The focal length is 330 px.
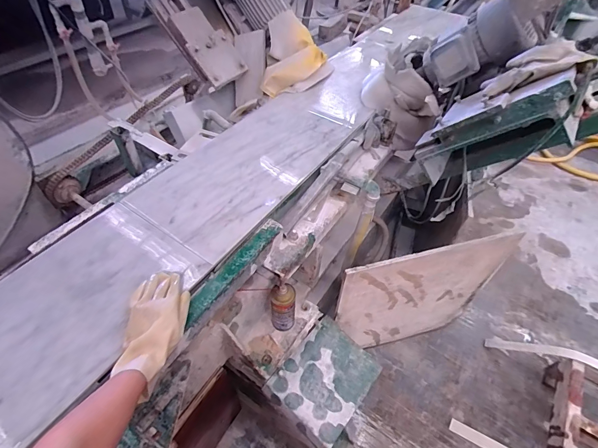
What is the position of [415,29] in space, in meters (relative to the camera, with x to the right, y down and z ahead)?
(0.497, -0.834, 1.416)

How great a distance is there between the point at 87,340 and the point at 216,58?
78.7cm

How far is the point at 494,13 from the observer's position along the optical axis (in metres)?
0.74

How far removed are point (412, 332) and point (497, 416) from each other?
38.9 cm

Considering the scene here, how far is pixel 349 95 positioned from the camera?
41.33 inches

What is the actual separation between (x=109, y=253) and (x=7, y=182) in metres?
0.79

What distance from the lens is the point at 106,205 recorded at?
716 millimetres

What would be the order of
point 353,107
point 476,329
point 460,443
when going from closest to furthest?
point 353,107 → point 460,443 → point 476,329

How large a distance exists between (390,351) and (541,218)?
1.17 m

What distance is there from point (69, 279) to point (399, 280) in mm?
778

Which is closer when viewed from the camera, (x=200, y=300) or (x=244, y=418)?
(x=200, y=300)

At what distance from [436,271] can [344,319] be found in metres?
0.30

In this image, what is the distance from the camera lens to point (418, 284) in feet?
3.22

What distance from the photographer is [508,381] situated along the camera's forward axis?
1.26 metres

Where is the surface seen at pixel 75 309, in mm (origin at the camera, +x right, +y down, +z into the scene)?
(-385, 147, 572)

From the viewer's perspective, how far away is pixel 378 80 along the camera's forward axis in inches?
38.06

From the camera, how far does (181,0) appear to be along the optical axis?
0.92 metres

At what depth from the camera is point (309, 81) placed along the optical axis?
1025 millimetres

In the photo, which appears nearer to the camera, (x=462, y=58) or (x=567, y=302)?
(x=462, y=58)

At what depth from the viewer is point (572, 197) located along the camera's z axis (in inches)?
71.85

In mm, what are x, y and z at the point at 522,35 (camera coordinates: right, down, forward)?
(496, -420, 735)

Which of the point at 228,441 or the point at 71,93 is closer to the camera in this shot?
the point at 228,441

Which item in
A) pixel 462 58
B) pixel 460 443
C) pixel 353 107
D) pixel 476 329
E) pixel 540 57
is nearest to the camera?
pixel 540 57
